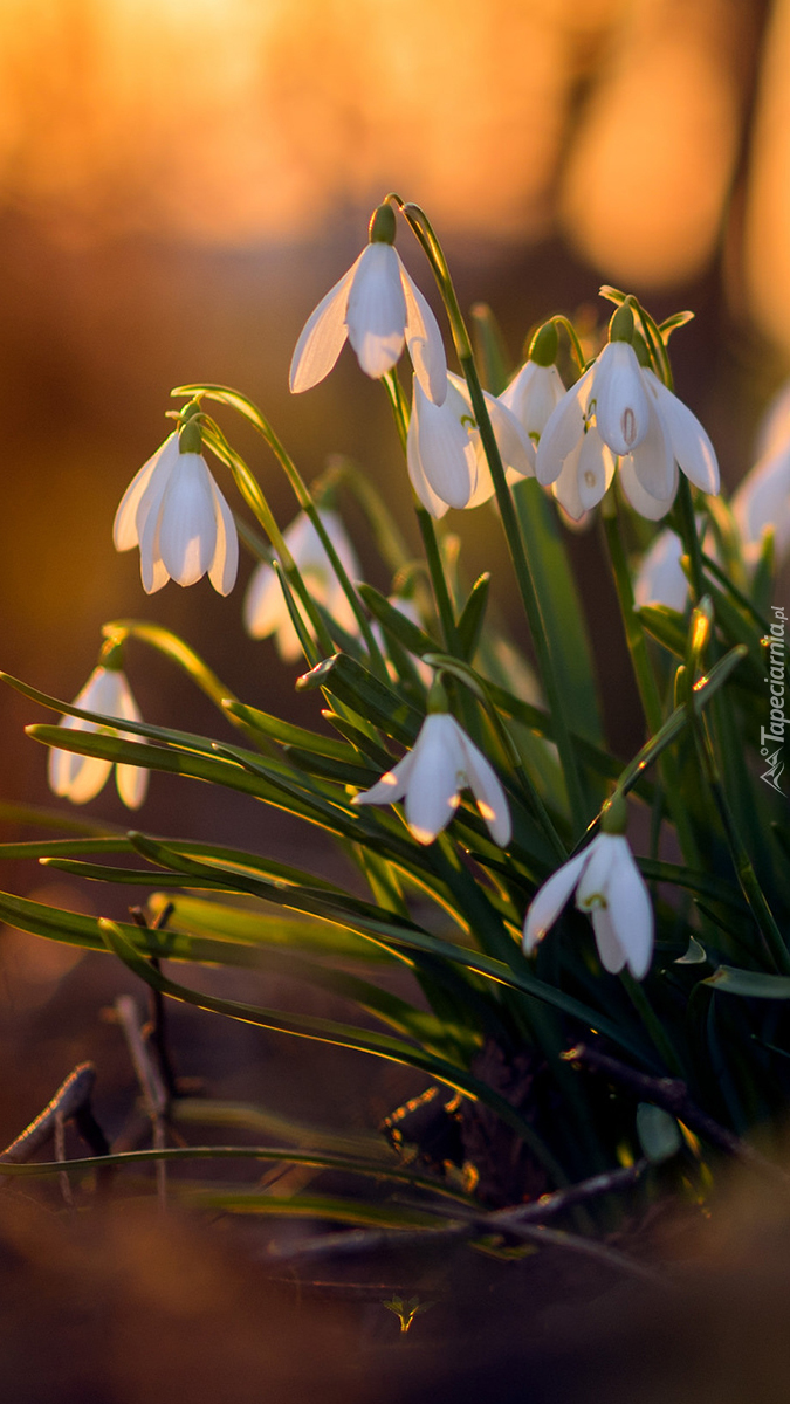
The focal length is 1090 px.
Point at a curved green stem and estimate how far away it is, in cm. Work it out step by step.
Location: (506, 508)
Edges: (418, 205), (582, 828)
Span in pixels = √((582 - 418)² + (828 - 205)²) = 644 px
Actual span ≈ 8.8 cm
Distance from the camera = focal length · actual span / span in pixels = 1090 · 8.8 / 644 = 14.9 cm
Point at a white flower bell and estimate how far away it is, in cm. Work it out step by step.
Location: (623, 435)
Edges: (612, 321), (657, 517)
Span in pixels = √((657 - 612)² + (517 - 321)²) = 201 px
Actual span ≈ 2.6 cm
Distance from the camera = focal length · actual span / span in pixels = 1090 · 2.6 / 201 = 14.1 cm
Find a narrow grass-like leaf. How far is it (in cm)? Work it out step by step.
Location: (336, 1038)
Edges: (100, 928), (564, 1177)
Span in pixels = √((564 - 100)² + (1177 - 928)²) = 527 px
Actual span ≈ 7.7 cm
Distance from the camera = focal length · actual span / span in pixels = 1090 · 7.7 / 527 = 15.9 cm
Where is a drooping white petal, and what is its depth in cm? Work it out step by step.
Location: (630, 908)
Edges: (617, 834), (641, 978)
Span in pixels = √((641 - 617)² + (978 - 834)²) = 146 px
Actual span ≈ 1.7 cm
Distance from the camera = focal length · actual span / span in pixels = 1090 · 1.7 / 146 = 12.7 cm
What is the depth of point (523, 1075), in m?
0.167
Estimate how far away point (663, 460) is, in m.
0.140
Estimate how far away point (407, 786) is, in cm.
13.3
